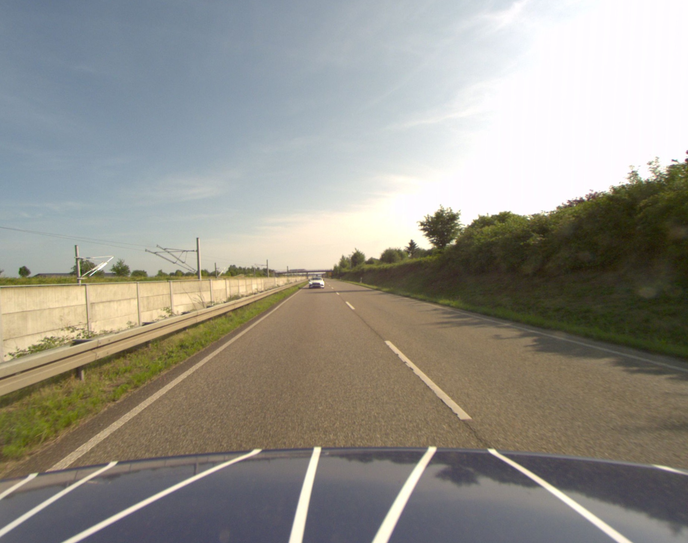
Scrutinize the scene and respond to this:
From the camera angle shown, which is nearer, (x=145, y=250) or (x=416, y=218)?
(x=145, y=250)

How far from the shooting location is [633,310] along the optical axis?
32.4 feet

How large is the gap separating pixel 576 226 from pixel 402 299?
8.58 m

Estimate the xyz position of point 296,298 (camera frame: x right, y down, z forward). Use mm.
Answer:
(-3478, 1959, 24053)

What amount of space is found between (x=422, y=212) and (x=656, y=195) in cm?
2523

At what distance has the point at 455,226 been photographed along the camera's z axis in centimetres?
3598

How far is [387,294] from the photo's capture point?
2336 centimetres

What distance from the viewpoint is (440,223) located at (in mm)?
35619

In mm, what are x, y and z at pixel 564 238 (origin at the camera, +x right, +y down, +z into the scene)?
(10200, -1547, 16833)

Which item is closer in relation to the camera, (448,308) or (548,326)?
(548,326)

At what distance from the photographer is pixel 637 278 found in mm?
12085

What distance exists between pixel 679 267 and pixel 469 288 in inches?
401

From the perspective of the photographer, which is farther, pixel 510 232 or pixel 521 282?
pixel 510 232

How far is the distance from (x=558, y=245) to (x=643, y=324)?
8560 millimetres

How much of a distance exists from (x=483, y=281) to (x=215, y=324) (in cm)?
1656

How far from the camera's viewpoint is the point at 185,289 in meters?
28.2

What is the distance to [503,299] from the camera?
1592 centimetres

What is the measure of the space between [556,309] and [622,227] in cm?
496

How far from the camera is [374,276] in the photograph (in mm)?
57353

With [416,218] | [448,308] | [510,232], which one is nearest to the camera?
[448,308]

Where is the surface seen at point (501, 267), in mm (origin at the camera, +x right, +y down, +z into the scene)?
(9740, -260, 22206)

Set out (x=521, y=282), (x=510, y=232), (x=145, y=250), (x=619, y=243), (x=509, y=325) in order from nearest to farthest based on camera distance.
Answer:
(x=509, y=325) < (x=619, y=243) < (x=521, y=282) < (x=510, y=232) < (x=145, y=250)

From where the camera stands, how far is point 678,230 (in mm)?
10621
